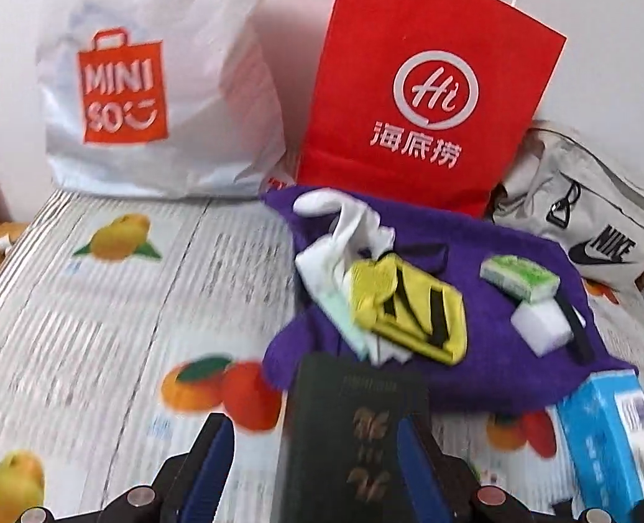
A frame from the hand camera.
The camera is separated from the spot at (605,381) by twenty-five centimetres.
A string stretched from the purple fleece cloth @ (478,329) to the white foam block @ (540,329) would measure six centimetres.
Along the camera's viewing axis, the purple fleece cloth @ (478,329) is thirty-three centimetres out.
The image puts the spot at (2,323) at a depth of twenty-three centimetres.
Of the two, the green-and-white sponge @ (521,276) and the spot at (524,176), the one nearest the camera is the green-and-white sponge @ (521,276).
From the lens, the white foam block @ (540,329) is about thirty-two centimetres away.
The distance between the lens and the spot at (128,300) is twenty-seven centimetres.
